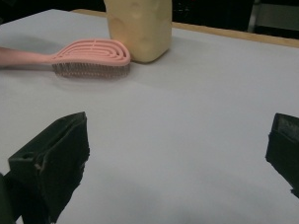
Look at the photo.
Let me know the depth of the brush seen at (x=69, y=58). Answer in cm. -> 30.1
How far is the cup seen at (x=141, y=24) from me, looking through this camera (cm)? -> 29.6
what depth is point (x=209, y=82) at
Answer in cm. -> 29.0
Distance from the brush seen at (x=69, y=58) to point (x=212, y=114) (cm)? -> 20.7
Could you tell me how far apart point (x=284, y=125) and the cup seen at (x=141, y=24) really are (cm)? -> 25.9
Where along the depth axis is point (x=284, y=125), counting from the camera (cm)? -> 7.9
So how far away from us is point (x=212, y=114) in this picture (cm)? -> 23.9
